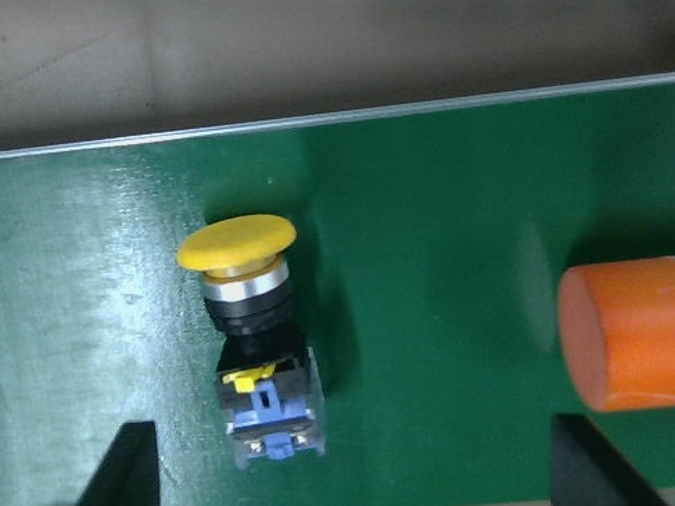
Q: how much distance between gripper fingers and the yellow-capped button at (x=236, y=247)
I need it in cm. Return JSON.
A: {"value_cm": 6.9}
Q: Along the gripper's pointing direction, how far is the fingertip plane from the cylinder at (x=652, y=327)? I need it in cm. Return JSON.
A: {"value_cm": 3.6}
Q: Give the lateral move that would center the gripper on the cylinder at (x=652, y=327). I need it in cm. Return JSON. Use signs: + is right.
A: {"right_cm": 9.4}
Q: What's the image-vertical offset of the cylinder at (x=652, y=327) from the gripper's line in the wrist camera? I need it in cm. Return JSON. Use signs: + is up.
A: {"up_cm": 1.7}
